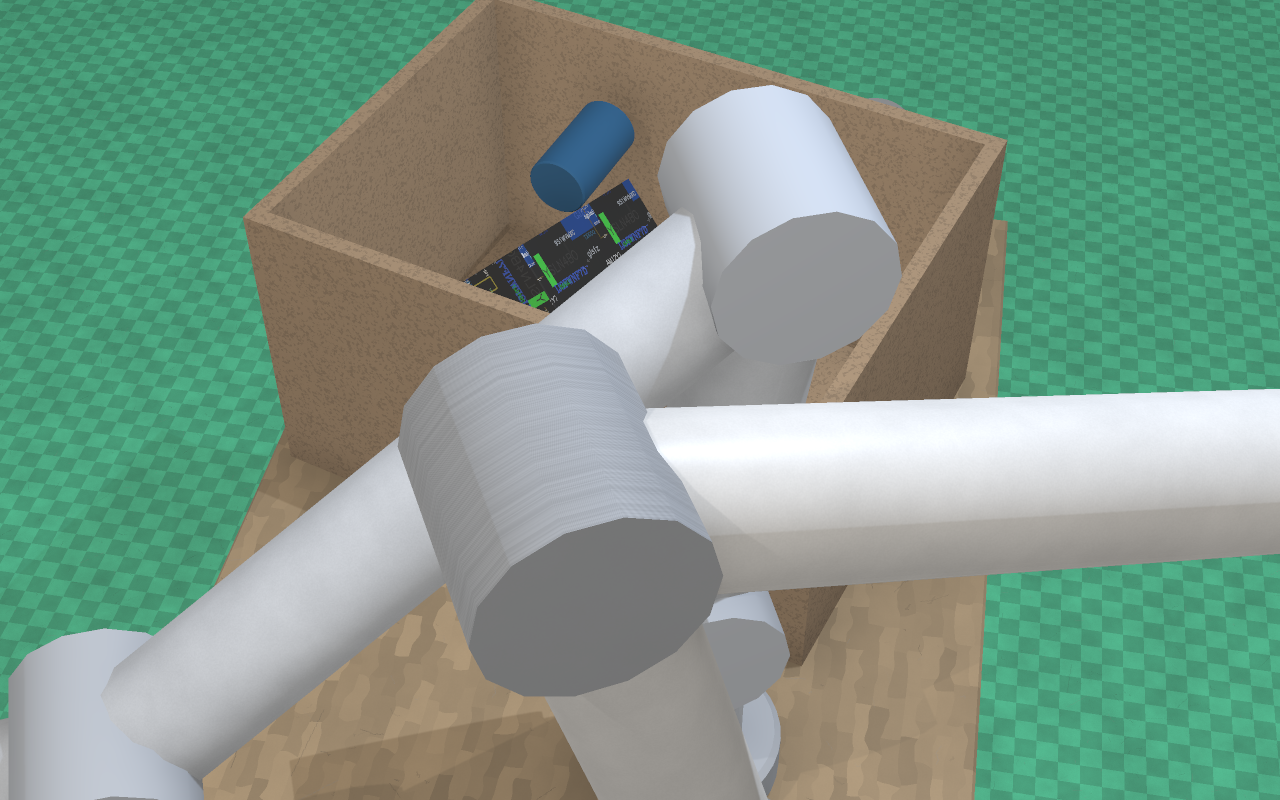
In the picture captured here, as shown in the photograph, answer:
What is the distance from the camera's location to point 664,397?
80.9 cm

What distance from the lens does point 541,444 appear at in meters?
0.586

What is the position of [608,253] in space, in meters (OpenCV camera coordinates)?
(-0.022, -0.103, 1.257)

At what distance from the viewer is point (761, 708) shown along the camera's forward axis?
3.580ft

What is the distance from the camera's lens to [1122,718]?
6.541 feet

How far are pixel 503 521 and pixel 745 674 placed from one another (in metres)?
0.432

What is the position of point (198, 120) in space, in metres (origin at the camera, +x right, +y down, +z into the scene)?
(-0.683, -0.433, 2.781)

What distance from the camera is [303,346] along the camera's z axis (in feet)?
3.911

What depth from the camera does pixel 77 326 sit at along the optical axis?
244.8cm

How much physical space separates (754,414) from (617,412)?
0.187 ft

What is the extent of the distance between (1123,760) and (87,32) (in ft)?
6.597

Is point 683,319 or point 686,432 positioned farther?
point 683,319

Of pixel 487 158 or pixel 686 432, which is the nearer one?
pixel 686 432

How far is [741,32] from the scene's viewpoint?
116.16 inches

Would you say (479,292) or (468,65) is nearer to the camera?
(479,292)

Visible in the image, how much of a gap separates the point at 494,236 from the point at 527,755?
0.485 m

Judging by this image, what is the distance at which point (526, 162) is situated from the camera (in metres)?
1.403
